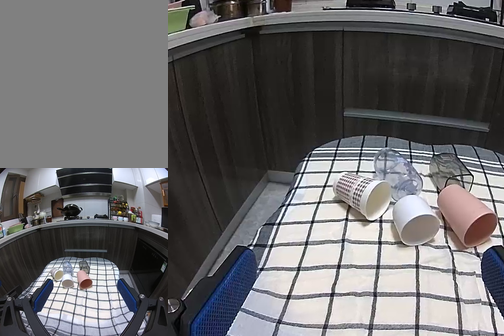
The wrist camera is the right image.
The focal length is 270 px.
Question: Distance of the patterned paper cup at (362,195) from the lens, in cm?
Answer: It's about 45.7 centimetres away.

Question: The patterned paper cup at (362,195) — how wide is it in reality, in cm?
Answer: Around 6.2 centimetres, I'd say.

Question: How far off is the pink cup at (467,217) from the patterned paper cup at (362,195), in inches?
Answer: approx 6.9 inches

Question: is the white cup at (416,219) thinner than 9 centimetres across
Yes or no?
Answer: yes

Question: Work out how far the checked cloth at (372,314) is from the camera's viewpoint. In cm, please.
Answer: 32.6 centimetres, roughly.

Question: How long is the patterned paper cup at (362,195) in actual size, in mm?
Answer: Estimated 106 millimetres.

